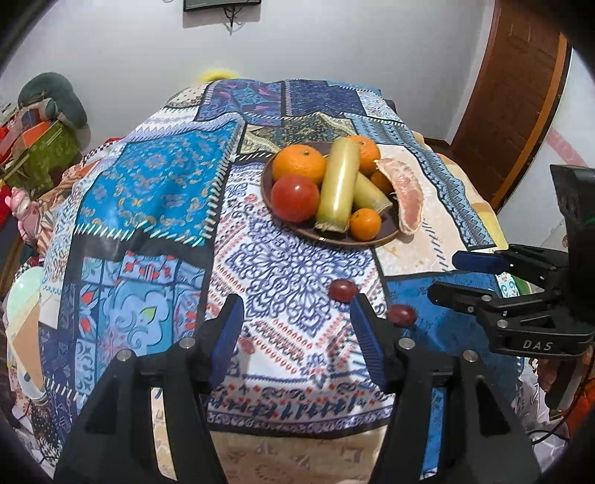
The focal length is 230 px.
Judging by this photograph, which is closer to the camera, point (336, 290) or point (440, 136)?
point (336, 290)

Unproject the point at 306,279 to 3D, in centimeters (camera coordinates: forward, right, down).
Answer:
(21.1, 0.7, 3.6)

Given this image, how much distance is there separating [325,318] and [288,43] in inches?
54.57

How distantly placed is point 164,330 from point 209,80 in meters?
1.327

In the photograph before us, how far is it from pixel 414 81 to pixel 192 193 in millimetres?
1826

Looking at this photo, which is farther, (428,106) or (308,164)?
(428,106)

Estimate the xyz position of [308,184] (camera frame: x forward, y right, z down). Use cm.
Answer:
(21.7, 1.0, -5.3)

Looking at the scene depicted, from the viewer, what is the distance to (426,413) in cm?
4.1

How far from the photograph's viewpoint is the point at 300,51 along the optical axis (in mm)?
990

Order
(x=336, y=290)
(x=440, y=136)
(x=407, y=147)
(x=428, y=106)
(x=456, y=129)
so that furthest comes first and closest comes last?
(x=440, y=136), (x=456, y=129), (x=428, y=106), (x=407, y=147), (x=336, y=290)

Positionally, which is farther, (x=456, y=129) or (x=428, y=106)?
(x=456, y=129)

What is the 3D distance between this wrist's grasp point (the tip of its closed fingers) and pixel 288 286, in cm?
7.4

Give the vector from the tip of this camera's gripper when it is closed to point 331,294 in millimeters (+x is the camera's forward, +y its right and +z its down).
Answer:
(67, 30, 13)

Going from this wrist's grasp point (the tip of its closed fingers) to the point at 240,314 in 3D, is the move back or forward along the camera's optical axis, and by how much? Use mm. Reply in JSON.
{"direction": "back", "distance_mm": 18}

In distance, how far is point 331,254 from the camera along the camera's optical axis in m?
0.230

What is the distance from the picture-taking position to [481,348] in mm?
167

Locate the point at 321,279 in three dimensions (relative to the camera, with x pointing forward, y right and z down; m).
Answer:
(0.212, 0.022, 0.036)

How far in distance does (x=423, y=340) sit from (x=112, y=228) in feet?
1.155

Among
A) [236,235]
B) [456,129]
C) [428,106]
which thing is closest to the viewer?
[236,235]

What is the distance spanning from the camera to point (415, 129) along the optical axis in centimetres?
166.0

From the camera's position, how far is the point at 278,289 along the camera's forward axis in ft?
0.660

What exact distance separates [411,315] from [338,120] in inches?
17.10

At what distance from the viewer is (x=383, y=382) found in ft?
0.210

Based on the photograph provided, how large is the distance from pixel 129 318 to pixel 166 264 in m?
0.063

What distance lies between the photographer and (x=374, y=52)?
105.0 cm

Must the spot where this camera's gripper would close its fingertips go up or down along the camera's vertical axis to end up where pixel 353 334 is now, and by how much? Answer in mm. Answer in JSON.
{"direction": "down", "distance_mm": 45}

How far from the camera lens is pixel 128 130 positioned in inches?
39.14
